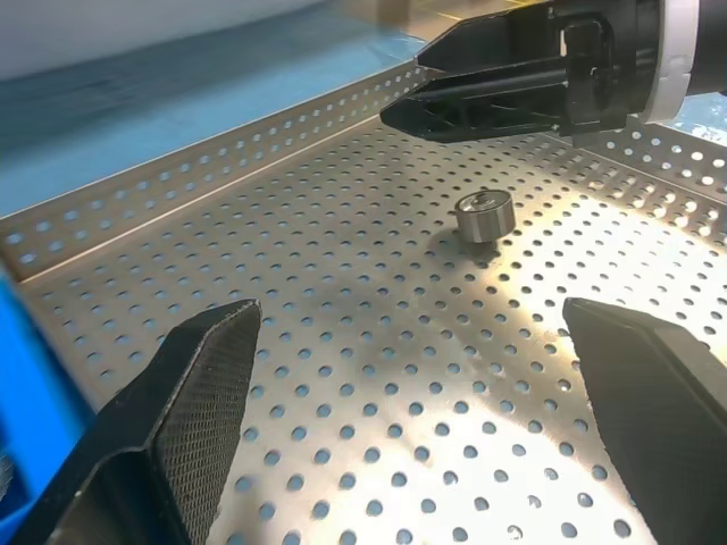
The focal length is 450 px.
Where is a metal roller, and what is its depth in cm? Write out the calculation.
Pixel: (485, 212)
Endpoints: (458, 221), (513, 210)
Size in the image = sqrt((513 - 458)^2 + (221 - 210)^2) = 56 px
Real size ≈ 3.3 cm
Depth = focal length * real size / size in the image = 450 * 3.3 / 56 = 26.5 cm
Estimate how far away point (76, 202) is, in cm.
27.2
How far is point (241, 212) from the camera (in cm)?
32.5
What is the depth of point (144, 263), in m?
0.286
